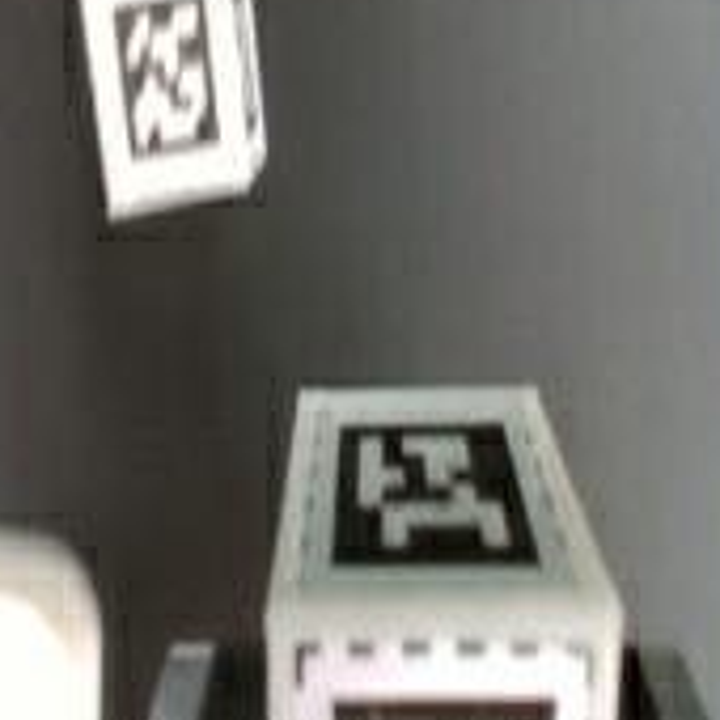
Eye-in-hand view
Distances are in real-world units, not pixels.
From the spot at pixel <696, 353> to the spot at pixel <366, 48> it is 10.1 cm.
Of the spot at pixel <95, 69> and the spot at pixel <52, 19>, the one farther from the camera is the spot at pixel <52, 19>.
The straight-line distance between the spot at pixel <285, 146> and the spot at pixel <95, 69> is 4.8 cm.
